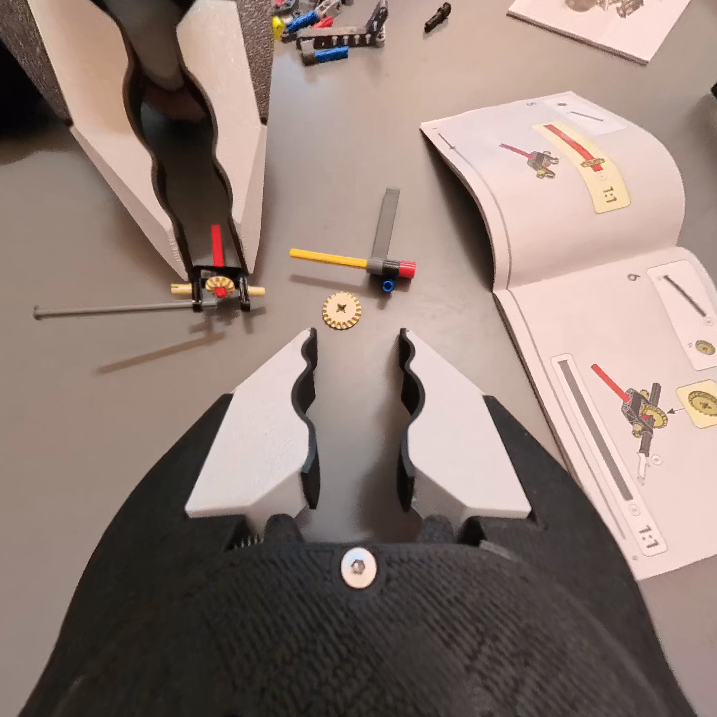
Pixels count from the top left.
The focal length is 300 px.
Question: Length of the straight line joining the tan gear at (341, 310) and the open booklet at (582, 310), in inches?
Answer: 4.9 in

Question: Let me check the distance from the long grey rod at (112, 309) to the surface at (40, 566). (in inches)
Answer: 4.8 in

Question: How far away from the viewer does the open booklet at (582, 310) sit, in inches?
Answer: 6.1 in

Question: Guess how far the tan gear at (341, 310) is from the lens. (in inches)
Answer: 6.3 in

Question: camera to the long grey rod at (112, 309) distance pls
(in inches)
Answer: 6.5 in

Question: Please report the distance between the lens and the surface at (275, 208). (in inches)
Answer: 7.2 in

